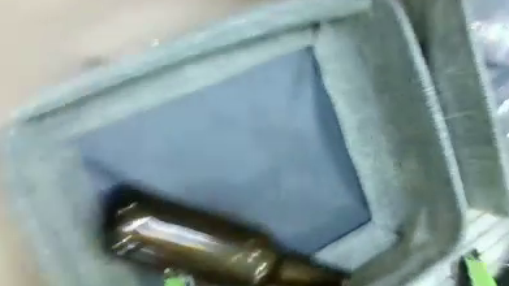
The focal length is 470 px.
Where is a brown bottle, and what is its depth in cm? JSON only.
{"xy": [152, 232], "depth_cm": 30.0}
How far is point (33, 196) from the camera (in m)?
0.258
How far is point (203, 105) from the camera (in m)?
0.349
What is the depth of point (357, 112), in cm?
39.3
